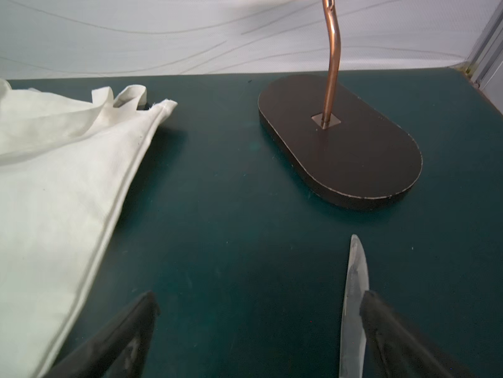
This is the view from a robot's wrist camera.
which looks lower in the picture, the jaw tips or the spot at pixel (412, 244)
the jaw tips
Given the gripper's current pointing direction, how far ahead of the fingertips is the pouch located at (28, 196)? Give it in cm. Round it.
11 centimetres
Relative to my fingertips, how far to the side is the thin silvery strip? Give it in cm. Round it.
right 8 centimetres
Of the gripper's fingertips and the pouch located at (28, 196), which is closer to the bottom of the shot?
the gripper's fingertips
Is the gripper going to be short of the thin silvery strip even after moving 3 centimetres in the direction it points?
yes
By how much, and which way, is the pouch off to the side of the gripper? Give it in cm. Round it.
left 21 centimetres
